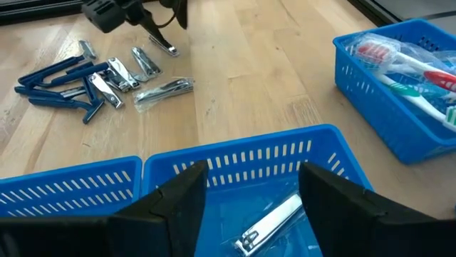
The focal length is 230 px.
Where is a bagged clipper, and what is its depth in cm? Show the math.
Pixel: (274, 219)
Opposite edges: (263, 217), (276, 231)
Size in pixels = √((276 - 263)² + (231 - 217)²) = 19 px
Physical size ≈ 1.4 cm
Distance from the camera = focal length · physical size / size in pixels = 230 · 1.4 / 19 = 16.9 cm
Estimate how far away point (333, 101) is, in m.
0.28
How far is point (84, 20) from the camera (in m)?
0.48
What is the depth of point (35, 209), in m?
0.20
